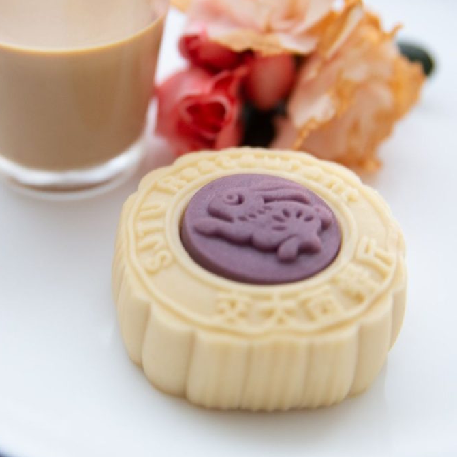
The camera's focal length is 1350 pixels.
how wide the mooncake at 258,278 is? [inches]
2.4 in.

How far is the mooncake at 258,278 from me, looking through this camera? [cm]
27.7 cm.

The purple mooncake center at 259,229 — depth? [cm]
28.4 cm.

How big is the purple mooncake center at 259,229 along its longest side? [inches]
1.3 in.

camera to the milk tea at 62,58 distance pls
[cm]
31.3 cm.

